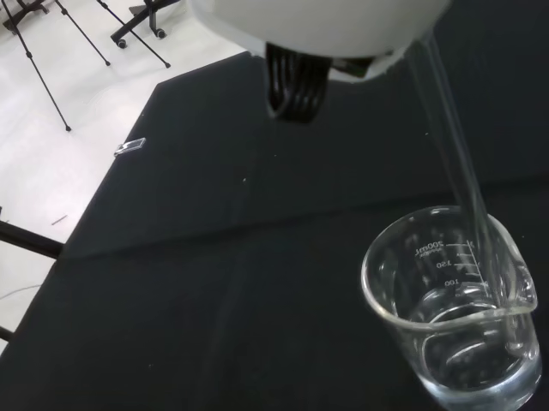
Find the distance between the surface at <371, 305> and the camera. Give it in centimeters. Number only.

23.3

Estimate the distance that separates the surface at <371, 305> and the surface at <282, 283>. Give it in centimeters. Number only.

17.5

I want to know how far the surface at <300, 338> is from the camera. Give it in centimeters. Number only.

36.2

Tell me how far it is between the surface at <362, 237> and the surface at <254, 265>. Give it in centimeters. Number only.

9.4

